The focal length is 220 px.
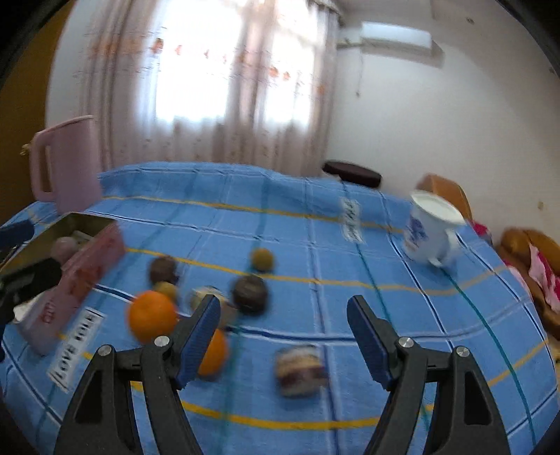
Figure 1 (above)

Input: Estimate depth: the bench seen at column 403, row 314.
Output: 0.202 m.
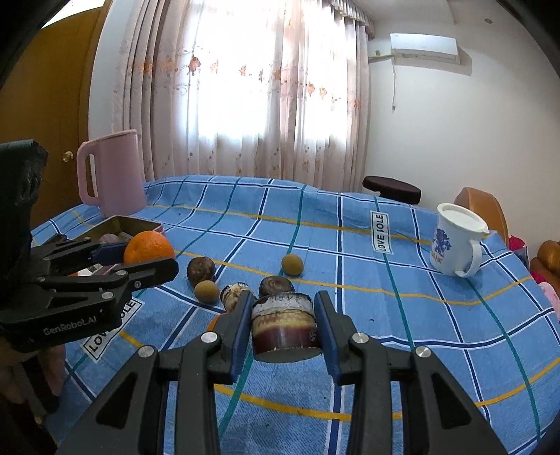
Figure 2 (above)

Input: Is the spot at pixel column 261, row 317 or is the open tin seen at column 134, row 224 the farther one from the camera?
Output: The open tin seen at column 134, row 224.
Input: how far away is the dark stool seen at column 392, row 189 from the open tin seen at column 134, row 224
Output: 1.957 m.
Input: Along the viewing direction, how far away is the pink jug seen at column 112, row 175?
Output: 0.379 m.
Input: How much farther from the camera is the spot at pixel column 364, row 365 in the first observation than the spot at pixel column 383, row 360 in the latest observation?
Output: 0.088 m.
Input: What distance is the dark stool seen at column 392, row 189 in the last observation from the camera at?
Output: 1.740 m.
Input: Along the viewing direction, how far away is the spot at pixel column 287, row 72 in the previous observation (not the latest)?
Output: 1.419 m.
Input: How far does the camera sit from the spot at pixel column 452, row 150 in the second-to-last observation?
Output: 1.561 m.
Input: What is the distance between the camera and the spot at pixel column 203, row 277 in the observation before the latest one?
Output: 0.225 m.
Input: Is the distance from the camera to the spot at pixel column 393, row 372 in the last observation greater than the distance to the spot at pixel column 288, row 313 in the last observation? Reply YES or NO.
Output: NO.
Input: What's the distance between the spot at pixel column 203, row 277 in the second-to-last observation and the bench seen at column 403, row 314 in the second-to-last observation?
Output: 0.226 m.
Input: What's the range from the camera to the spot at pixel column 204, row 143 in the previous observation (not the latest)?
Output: 1.184 m.
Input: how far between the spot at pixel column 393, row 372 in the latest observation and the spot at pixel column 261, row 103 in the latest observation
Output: 1.543 m.
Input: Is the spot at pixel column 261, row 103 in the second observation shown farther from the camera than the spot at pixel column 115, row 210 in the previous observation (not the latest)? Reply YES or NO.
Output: YES.
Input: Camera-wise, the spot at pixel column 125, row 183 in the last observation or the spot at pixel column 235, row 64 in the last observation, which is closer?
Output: The spot at pixel column 125, row 183 in the last observation.
